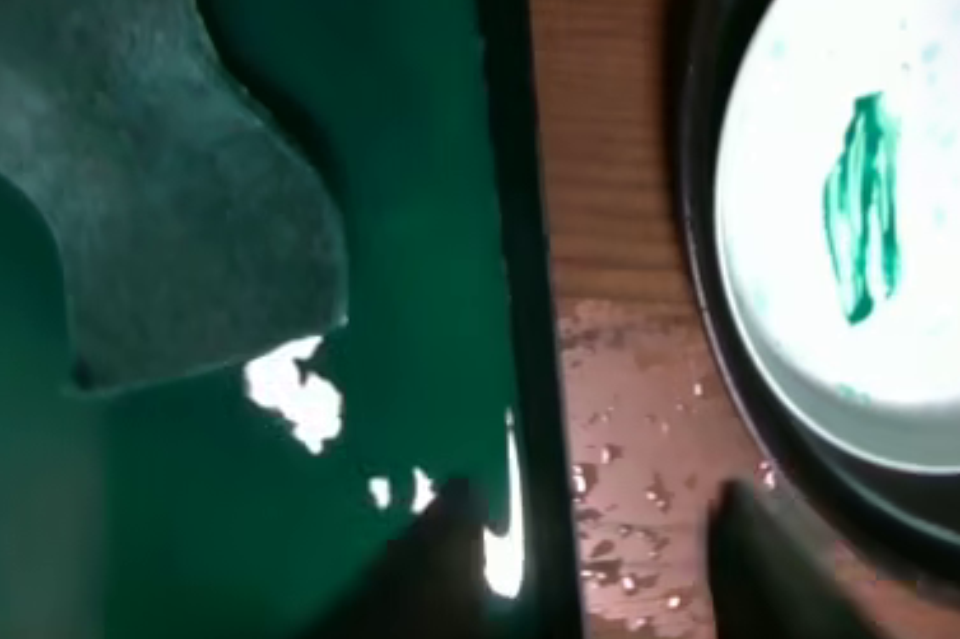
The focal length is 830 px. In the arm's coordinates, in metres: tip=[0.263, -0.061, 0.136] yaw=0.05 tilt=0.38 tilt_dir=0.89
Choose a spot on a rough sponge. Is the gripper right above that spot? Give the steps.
Rough sponge: pixel (80, 123)
Where the gripper would land: (460, 256)
Error right in the image ≈ -0.085 m
Error up in the image ≈ 0.039 m
Image right, in the arm's axes = (cos(yaw), sin(yaw)) = (cos(0.05), sin(0.05)) = (0.999, 0.050)
Image up, in the arm's axes = (-sin(yaw), cos(yaw)) = (-0.050, 0.999)
Move = error right × image right + error up × image up = -0.085 × (0.999, 0.050) + 0.039 × (-0.050, 0.999) = (-0.087, 0.035) m
Target = tip + move = (0.263, -0.061) + (-0.087, 0.035) = (0.176, -0.026) m
Length of the move = √((-0.087)² + 0.035²) = 0.094 m
Lined up (within 0.02 m)? 0.094 ≥ 0.02, so no
